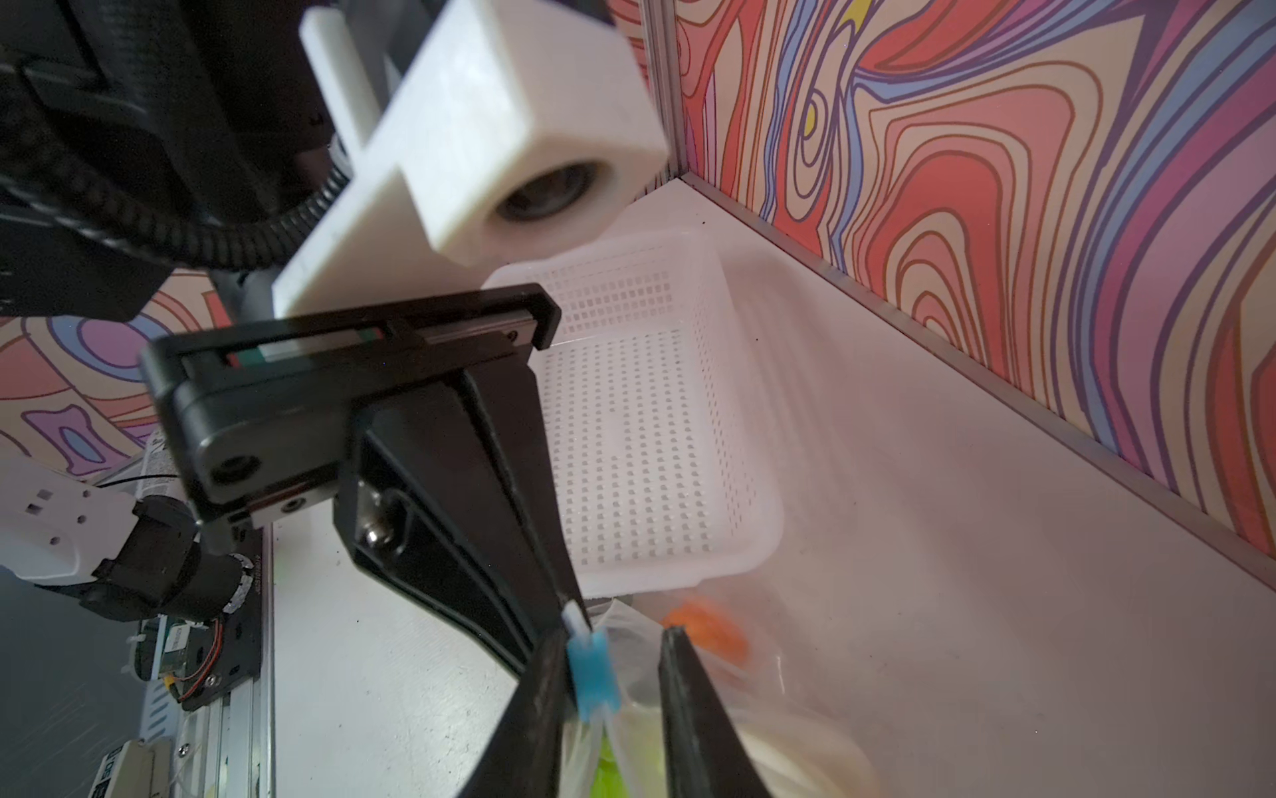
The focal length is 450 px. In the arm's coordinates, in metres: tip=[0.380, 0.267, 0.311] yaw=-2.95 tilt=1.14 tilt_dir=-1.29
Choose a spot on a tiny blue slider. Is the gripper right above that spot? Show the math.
Tiny blue slider: at (593, 673)
Where the gripper would land: (610, 655)
Error right in the image ≈ -0.004 m
Error up in the image ≈ -0.003 m
Image right, in the arm's axes = (cos(yaw), sin(yaw)) = (cos(-2.95), sin(-2.95)) = (-0.982, -0.190)
Image up, in the arm's axes = (-sin(yaw), cos(yaw)) = (0.190, -0.982)
Move = error right × image right + error up × image up = -0.004 × (-0.982, -0.190) + (-0.003) × (0.190, -0.982) = (0.003, 0.004) m
New position = tip + move = (0.380, 0.267) + (0.003, 0.004) = (0.383, 0.271) m
Length of the move = √(0.003² + 0.004²) = 0.005 m
Lined up (within 0.02 m)? 0.005 < 0.02, so yes
